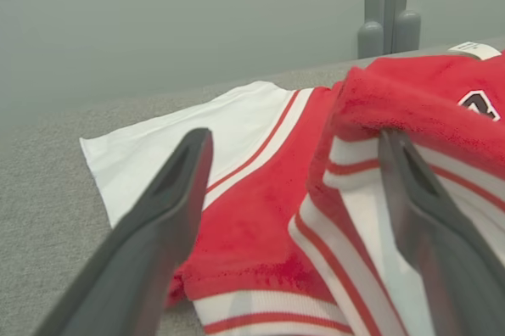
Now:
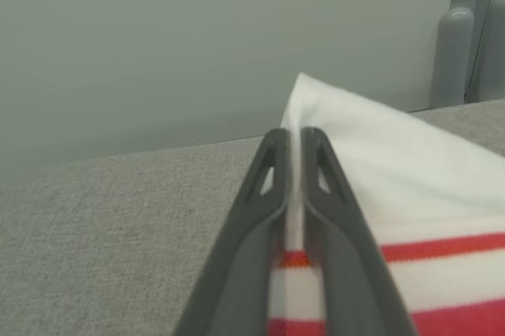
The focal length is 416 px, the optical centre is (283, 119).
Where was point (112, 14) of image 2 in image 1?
[105, 35]
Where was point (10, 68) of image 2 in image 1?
[16, 84]
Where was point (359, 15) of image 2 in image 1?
[297, 31]
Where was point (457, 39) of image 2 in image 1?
[372, 45]
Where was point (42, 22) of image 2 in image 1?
[47, 43]
